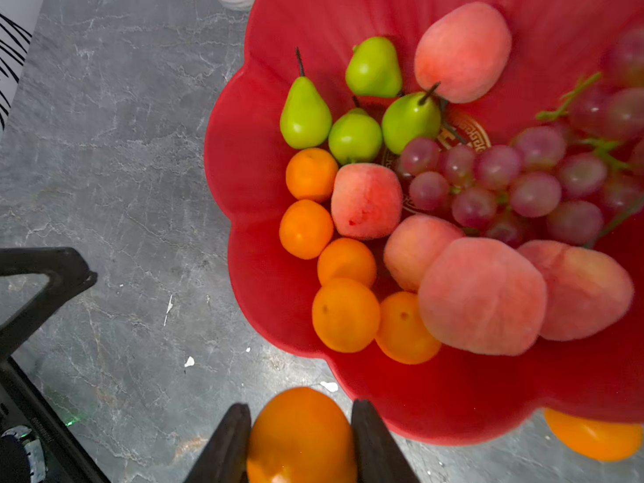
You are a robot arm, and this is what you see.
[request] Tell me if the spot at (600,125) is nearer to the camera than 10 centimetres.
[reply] No.
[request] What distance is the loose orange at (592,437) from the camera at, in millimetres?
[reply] 132 millimetres.
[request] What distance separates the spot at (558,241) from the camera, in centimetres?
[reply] 13.4 centimetres.
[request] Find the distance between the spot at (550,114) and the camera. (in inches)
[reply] 6.2 inches.
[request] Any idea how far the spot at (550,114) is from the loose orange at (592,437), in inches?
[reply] 5.5 inches.
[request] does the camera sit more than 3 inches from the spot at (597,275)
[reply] Yes.
